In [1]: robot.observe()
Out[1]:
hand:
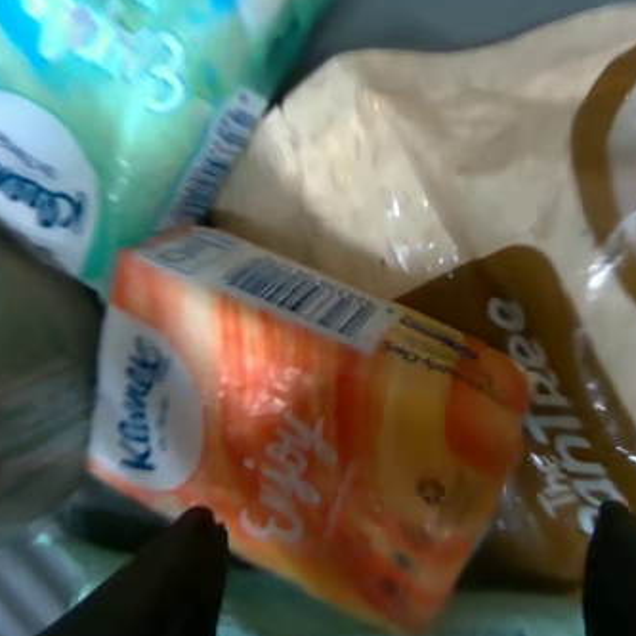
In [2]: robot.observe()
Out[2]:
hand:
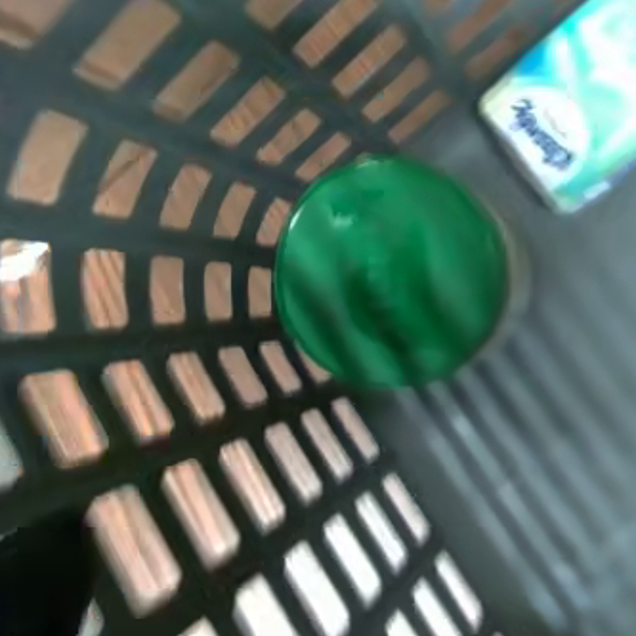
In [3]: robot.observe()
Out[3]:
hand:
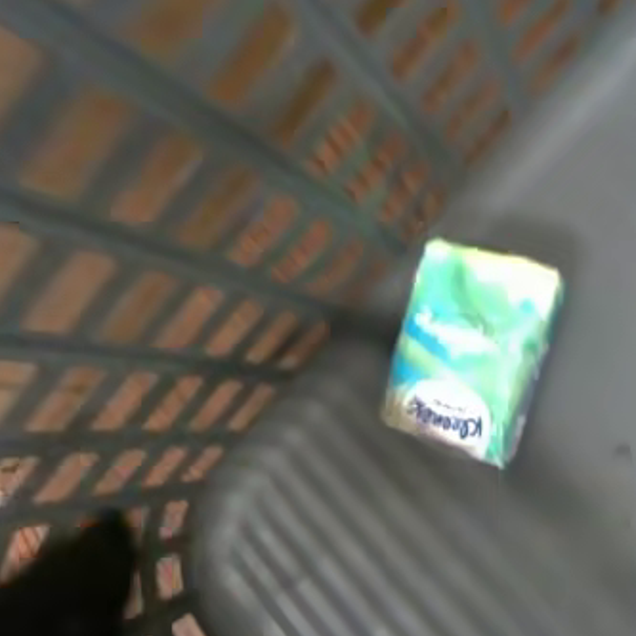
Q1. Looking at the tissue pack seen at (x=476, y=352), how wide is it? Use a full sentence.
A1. The real width of the tissue pack seen at (x=476, y=352) is roughly 0.053 metres.

